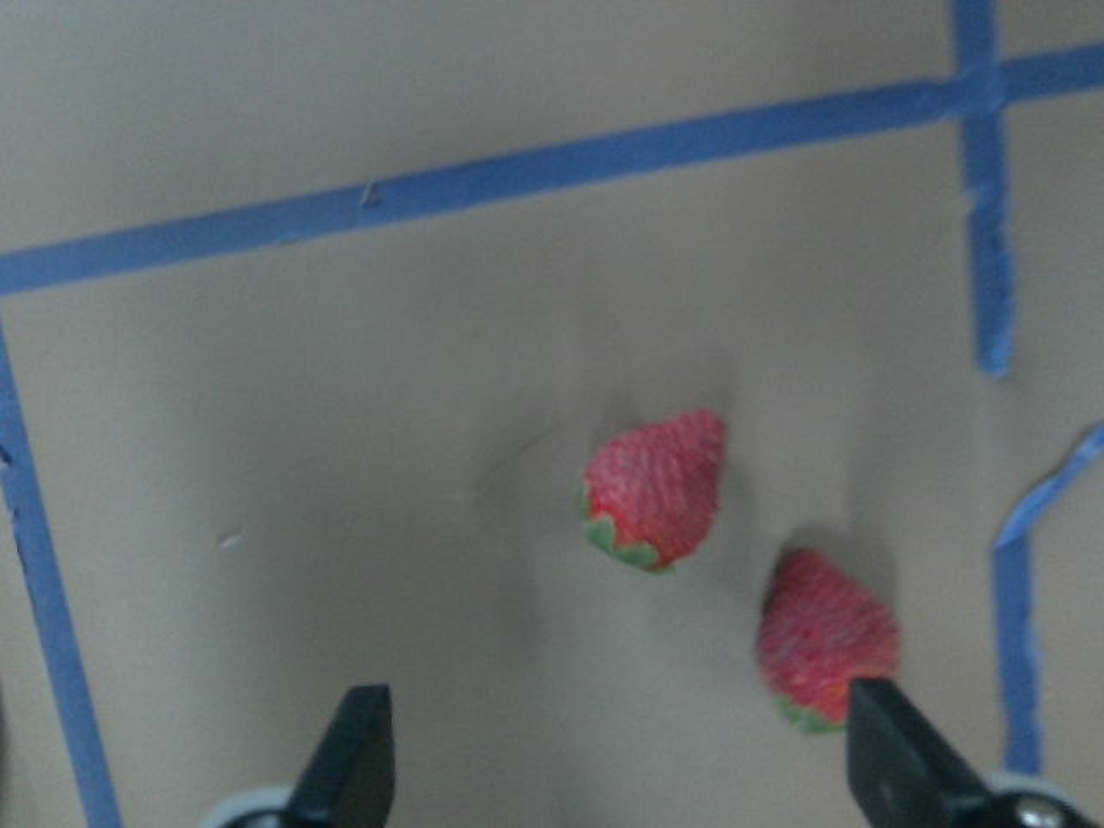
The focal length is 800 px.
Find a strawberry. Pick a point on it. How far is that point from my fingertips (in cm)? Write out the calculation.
Where the fingertips would meet: at (615, 705), depth ≈ 16.0 cm
Strawberry: at (649, 482), depth ≈ 17.7 cm
Forward = object depth − fingertip depth = 17.7 − 16.0 = 1.7 cm
Right of the fingertips ≈ 0.9 cm
Down from the fingertips ≈ -4.3 cm
Straight-line distance = √(forward² + right² + down²) = √(1.7² + 0.9² + (-4.3)²) = 4.7 cm
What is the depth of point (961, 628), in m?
0.20
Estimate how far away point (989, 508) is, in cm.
19.0
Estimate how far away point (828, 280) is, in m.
0.18
